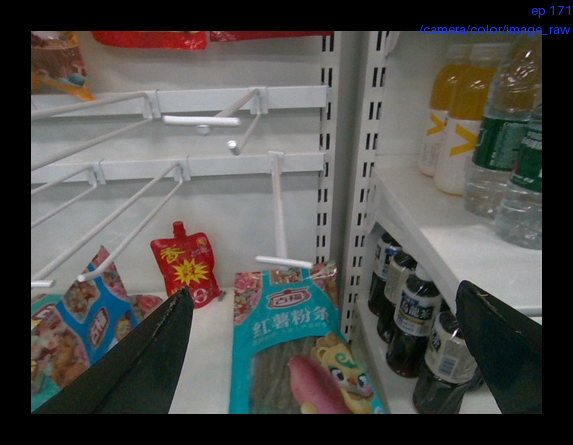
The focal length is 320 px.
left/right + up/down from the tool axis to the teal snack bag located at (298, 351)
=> 0 millimeters to the left, 303 millimeters down.
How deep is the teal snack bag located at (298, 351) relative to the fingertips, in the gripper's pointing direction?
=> Approximately 224 millimeters.
